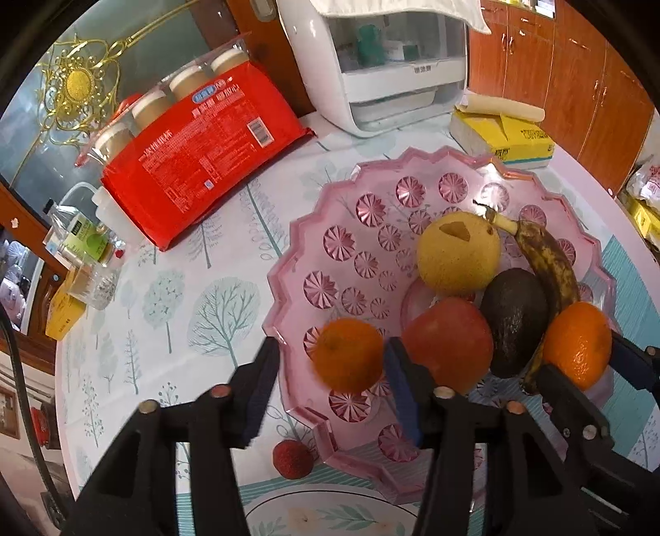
the spot at pixel (x=247, y=184)-the spot at pixel (x=444, y=406) closer to camera	the spot at pixel (x=444, y=406)
depth to the spot at pixel (x=191, y=143)	258 mm
the spot at pixel (x=332, y=319) depth	185 mm
true distance the spot at pixel (x=444, y=406) to the spot at pixel (x=218, y=221)	343 mm
closer: the spot at pixel (x=297, y=162) or the spot at pixel (x=294, y=252)	the spot at pixel (x=294, y=252)
